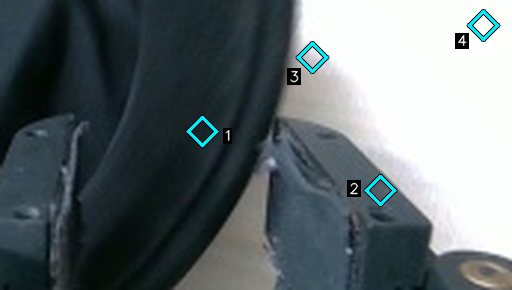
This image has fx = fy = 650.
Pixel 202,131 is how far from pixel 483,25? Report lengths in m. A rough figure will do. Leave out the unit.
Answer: 0.09
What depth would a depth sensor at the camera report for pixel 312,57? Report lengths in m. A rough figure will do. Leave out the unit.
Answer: 0.19
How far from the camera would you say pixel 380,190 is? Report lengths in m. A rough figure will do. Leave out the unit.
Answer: 0.08
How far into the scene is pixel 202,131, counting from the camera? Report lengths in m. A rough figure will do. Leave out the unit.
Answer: 0.12
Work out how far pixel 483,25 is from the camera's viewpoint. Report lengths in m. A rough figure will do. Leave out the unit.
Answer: 0.17
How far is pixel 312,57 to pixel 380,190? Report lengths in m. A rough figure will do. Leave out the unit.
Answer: 0.11
